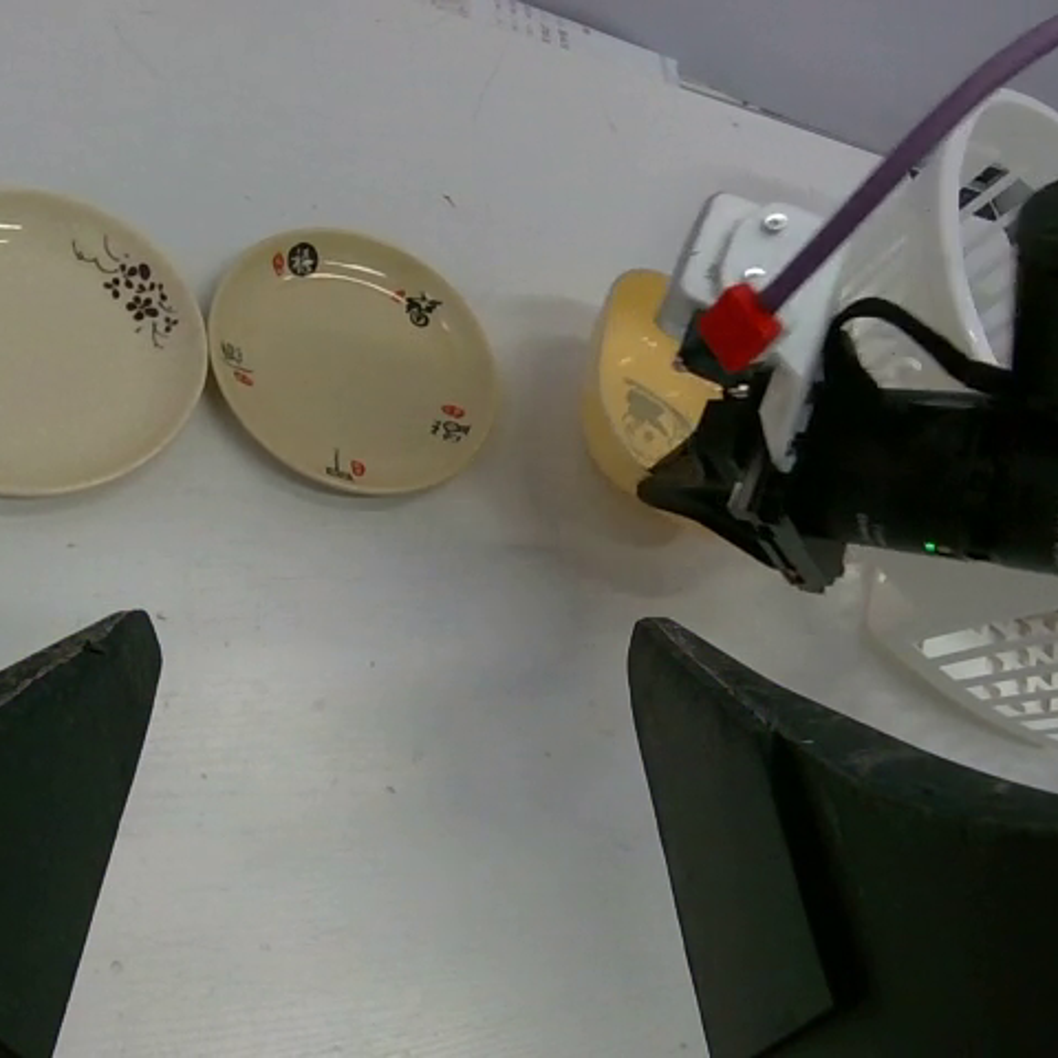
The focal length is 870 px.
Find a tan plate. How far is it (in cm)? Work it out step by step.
Position in the image: (353, 360)
Edge pixels: (242, 253), (462, 473)
Span in the image = √((462 − 242)² + (473 − 253)²) = 311 px
Actual span ≈ 15.4 cm
Distance from the camera = focal length × actual span ÷ span in the image = 870 × 15.4 ÷ 311 = 43.1 cm
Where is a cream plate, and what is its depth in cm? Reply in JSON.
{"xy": [12, 333], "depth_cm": 37.7}
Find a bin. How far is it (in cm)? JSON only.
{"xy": [1032, 662], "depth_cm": 45.9}
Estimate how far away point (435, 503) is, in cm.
43.4
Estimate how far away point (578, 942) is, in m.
0.38
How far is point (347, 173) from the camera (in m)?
0.49
